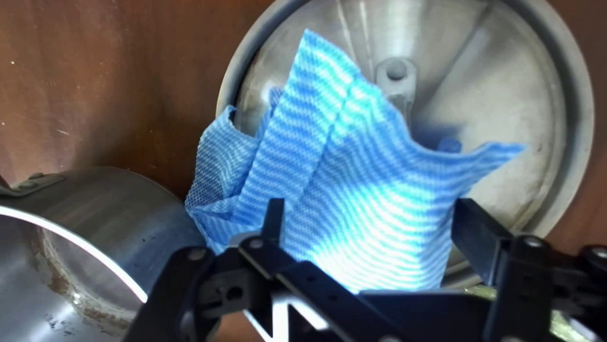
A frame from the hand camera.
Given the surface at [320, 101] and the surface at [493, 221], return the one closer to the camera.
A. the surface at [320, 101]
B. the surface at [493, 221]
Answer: B
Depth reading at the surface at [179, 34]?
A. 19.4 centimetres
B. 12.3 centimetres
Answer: A
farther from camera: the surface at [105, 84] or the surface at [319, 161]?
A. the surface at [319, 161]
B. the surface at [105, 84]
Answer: B
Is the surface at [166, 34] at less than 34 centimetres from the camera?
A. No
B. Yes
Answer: B
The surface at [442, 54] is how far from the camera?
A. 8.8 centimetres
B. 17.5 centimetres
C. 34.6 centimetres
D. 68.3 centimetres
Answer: B
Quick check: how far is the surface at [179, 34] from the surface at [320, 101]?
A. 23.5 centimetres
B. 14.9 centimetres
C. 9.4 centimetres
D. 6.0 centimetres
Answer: C
